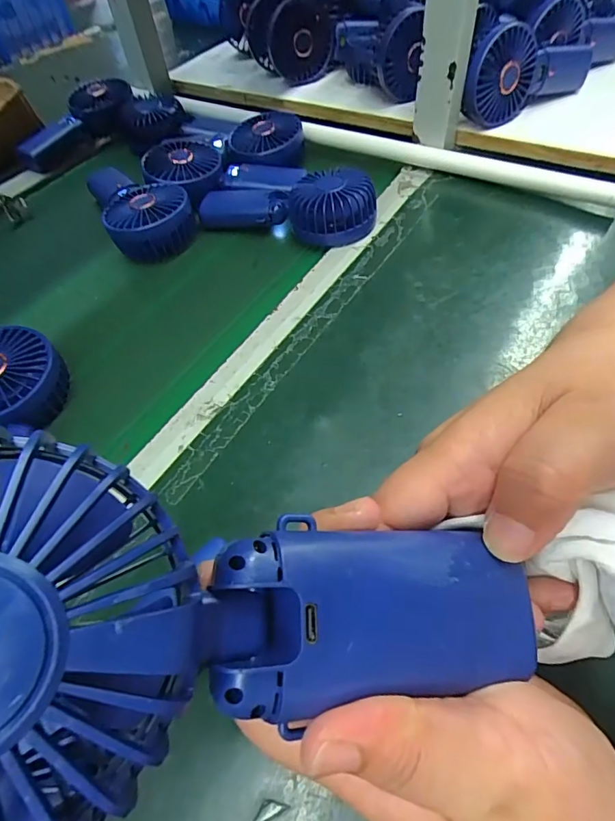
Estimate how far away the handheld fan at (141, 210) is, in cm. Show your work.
Edge pixels: (101, 216), (195, 216)
True size ~ 10.4 cm
Size in the image = 195 - 101 = 94 px
Focal length ~ 460 px
Depth = focal length * true size / size in the image = 460 * 10.4 / 94 = 50.9 cm
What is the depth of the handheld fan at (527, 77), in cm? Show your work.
Edge pixels: (472, 51), (579, 89)
True size ~ 13.2 cm
Size in the image = sqrt((579 - 472)**2 + (89 - 51)**2) = 114 px
Depth = focal length * true size / size in the image = 460 * 13.2 / 114 = 53.3 cm
